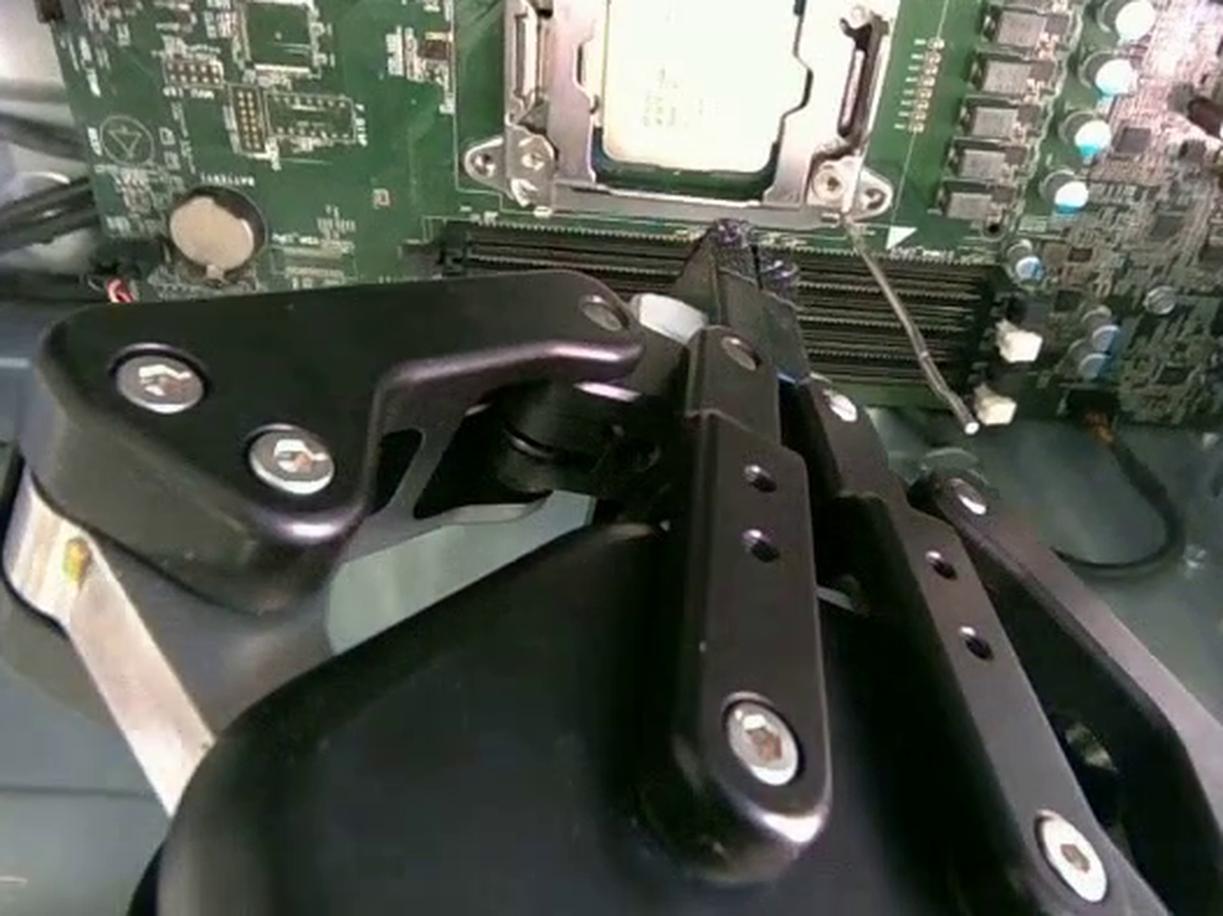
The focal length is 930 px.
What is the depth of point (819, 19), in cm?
19.4
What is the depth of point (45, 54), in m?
0.22
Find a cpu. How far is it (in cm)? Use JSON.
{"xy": [701, 61], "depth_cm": 19.8}
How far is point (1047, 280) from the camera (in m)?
0.24
